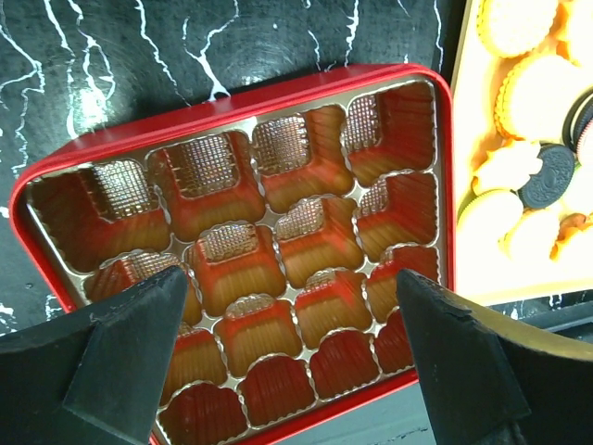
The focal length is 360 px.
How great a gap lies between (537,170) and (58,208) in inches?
10.68

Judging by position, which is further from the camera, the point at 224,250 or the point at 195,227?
the point at 224,250

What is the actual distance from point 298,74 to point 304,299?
13.7 centimetres

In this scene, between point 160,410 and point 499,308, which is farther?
point 499,308

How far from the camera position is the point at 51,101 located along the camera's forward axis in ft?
0.538

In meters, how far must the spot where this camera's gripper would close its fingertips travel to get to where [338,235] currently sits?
0.069

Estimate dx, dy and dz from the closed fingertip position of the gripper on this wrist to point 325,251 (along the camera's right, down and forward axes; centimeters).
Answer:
(1.8, -0.4, 5.8)

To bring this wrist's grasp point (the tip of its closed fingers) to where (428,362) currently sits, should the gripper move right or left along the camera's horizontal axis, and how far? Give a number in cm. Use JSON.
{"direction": "right", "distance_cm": 4.4}

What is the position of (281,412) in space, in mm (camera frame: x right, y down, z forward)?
(-10, 112, 217)

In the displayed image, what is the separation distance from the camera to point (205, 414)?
0.224 meters

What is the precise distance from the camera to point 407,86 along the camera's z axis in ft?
0.568

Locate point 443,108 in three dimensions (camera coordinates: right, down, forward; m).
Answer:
(0.065, -0.053, 0.162)

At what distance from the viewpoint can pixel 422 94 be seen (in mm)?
166

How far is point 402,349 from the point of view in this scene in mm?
239

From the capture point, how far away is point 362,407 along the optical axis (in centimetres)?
30.8

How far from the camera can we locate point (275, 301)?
9.27 inches

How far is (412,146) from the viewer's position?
18.5 centimetres

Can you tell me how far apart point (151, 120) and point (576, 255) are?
0.311 metres

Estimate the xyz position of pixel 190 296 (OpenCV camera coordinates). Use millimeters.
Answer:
(-53, 35, 178)

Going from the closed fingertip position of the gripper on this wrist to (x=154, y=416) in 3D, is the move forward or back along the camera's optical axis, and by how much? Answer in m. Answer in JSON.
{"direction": "back", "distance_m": 0.035}

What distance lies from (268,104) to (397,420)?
30.8 centimetres

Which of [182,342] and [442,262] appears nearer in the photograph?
[442,262]

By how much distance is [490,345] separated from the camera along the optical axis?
0.079 metres

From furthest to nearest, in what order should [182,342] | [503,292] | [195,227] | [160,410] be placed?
[503,292] > [182,342] > [160,410] > [195,227]

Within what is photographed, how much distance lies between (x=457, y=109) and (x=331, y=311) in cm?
14.6

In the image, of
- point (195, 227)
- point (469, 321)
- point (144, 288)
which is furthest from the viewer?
point (195, 227)
